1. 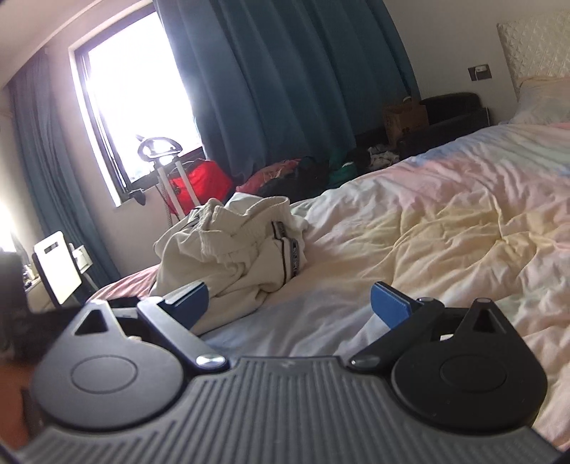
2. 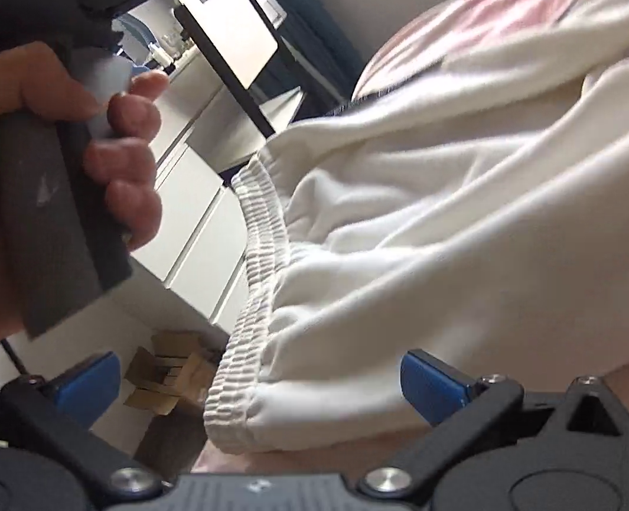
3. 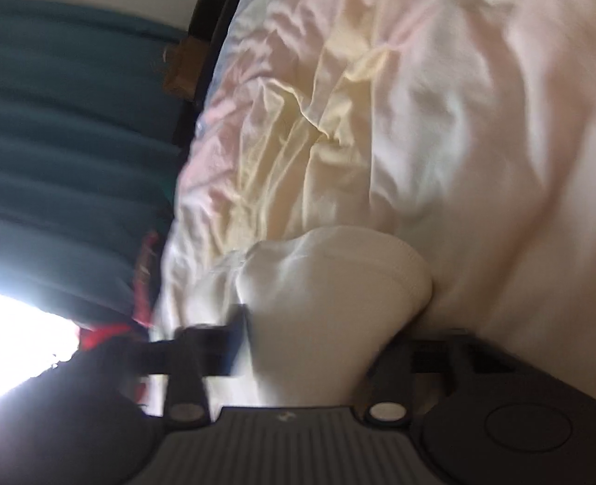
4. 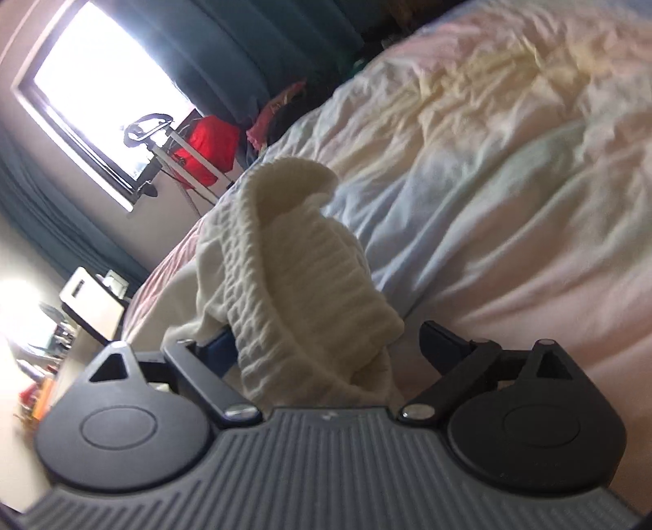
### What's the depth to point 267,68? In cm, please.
141.0 cm.

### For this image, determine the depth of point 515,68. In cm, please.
29.0 cm.

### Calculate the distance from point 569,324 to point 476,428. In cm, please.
11.8 cm.

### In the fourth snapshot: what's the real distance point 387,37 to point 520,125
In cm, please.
164.2 cm.

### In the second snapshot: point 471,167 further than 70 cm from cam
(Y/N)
N.

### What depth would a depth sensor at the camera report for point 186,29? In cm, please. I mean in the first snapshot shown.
134.1 cm.

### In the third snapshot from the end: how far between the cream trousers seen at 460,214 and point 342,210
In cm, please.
12.2 cm.

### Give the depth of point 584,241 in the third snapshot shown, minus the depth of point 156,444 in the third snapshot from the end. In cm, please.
-133.8 cm.

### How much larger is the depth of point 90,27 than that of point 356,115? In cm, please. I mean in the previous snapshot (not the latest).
117.0 cm.

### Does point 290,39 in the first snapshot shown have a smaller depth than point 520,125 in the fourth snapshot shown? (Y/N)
N.

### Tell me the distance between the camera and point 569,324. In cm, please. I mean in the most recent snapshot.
11.9 cm.

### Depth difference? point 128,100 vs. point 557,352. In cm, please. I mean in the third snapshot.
143.1 cm.

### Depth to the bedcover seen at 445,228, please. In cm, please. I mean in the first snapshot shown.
40.3 cm.

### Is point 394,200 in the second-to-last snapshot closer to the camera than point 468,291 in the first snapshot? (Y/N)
Y.

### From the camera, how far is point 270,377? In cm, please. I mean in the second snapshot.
29.8 cm.

